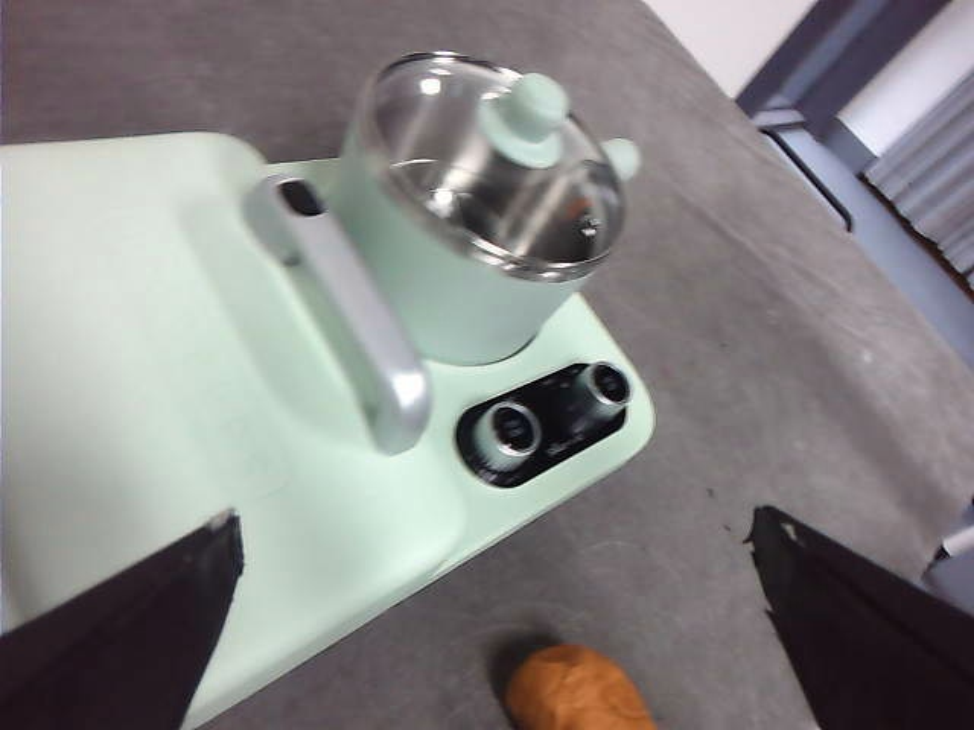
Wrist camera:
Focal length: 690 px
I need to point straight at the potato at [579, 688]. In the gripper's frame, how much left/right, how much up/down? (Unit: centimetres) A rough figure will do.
right: 4 cm and down: 20 cm
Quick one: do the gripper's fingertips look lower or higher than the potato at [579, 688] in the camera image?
higher
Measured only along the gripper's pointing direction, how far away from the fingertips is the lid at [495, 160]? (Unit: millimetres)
272 mm
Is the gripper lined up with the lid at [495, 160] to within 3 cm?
nope
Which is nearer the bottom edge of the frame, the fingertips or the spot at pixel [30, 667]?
the spot at pixel [30, 667]
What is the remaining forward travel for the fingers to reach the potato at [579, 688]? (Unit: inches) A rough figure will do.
7 in
